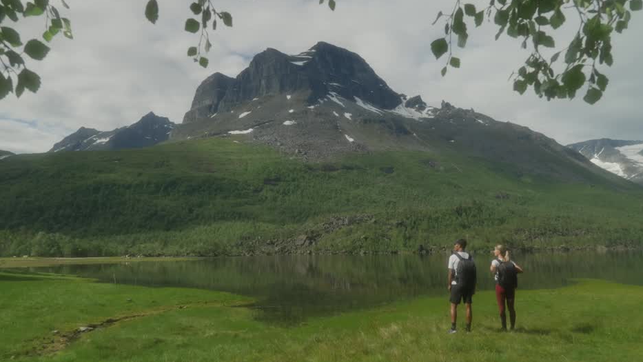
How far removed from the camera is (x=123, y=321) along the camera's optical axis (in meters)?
30.0

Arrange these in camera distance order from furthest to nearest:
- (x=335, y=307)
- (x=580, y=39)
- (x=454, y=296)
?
(x=335, y=307)
(x=454, y=296)
(x=580, y=39)

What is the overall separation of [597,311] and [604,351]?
12378mm

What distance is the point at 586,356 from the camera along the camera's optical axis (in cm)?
1288

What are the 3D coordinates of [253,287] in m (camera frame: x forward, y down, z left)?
(62.89, 15.52, 9.87)

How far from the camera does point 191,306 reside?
4004 centimetres

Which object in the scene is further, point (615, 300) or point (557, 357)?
point (615, 300)

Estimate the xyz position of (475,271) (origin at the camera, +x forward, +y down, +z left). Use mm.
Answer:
(16666, 3420, -5795)

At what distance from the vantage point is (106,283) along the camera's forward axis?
2196 inches

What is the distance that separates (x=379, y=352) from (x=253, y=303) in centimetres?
3336

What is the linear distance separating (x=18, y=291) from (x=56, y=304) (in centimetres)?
844

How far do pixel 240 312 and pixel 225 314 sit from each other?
7.47ft

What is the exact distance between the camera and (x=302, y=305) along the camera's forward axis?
142 ft

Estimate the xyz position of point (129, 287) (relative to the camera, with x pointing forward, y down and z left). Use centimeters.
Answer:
(5139, 1280, 2306)

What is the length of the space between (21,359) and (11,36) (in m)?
19.5

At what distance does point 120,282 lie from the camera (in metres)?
66.4

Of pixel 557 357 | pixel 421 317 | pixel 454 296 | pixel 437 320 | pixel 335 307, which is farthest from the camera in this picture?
pixel 335 307

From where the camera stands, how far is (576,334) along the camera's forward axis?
16498 mm

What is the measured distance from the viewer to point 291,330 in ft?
92.4

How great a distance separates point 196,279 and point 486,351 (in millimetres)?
71306

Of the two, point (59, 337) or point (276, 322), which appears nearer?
point (59, 337)

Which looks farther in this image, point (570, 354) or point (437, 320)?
point (437, 320)

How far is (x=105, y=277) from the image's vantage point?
76.1m
